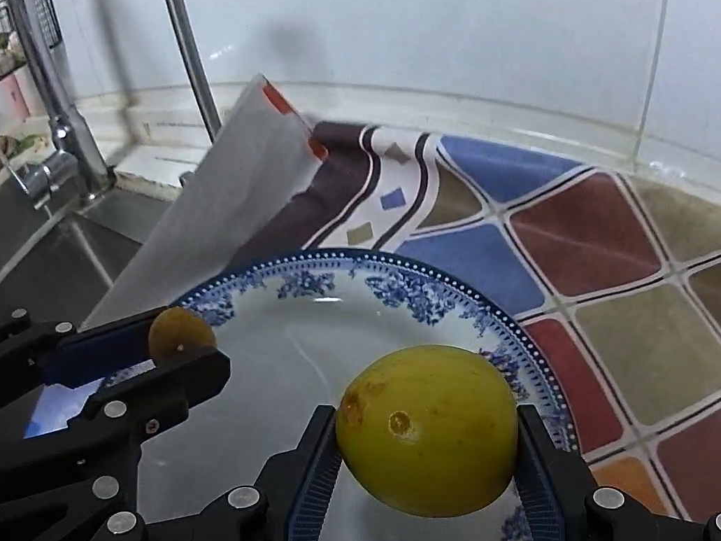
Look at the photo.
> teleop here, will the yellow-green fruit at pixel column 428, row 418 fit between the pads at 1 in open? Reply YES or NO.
NO
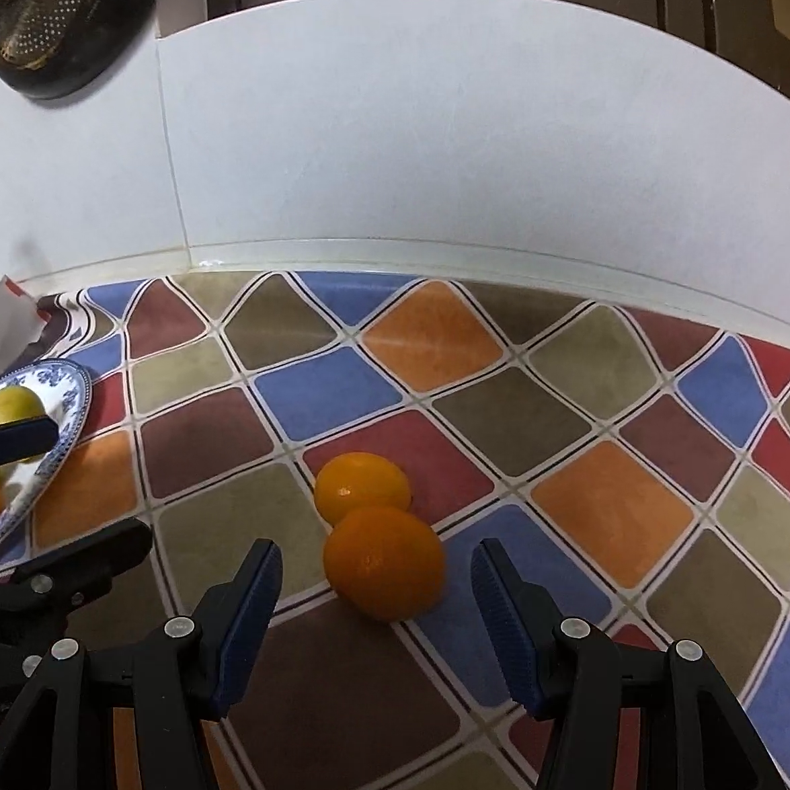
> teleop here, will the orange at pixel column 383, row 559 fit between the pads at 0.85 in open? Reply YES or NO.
NO
